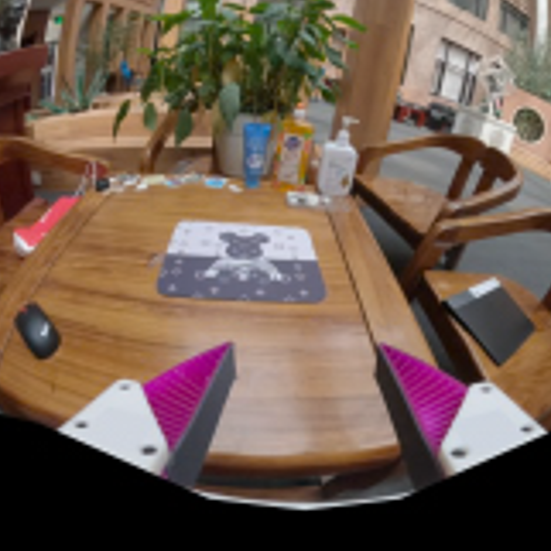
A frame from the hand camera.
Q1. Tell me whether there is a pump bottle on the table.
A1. Yes, there is a pump bottle on the table.

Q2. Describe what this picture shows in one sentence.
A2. A two-jawed gripper reaches over a wooden table holding a mouse, a patterned mat with a bear design and several bottles, with a leafy plant and wooden chairs around it.

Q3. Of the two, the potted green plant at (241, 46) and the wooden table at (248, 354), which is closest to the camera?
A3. The wooden table

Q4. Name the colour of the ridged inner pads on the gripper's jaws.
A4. The ridged pads are magenta.

